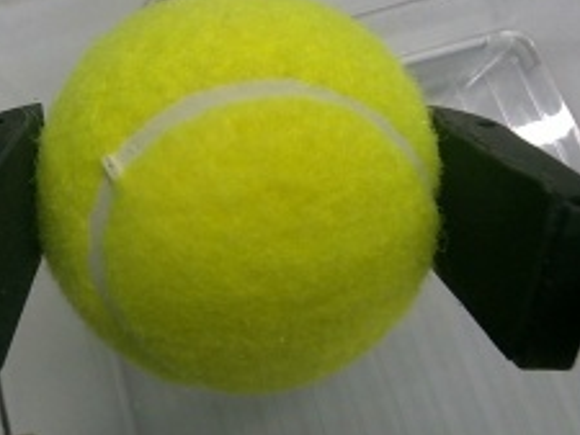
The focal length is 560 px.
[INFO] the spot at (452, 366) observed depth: 161 millimetres.
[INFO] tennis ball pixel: (238, 186)
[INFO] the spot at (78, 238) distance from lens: 84 millimetres.
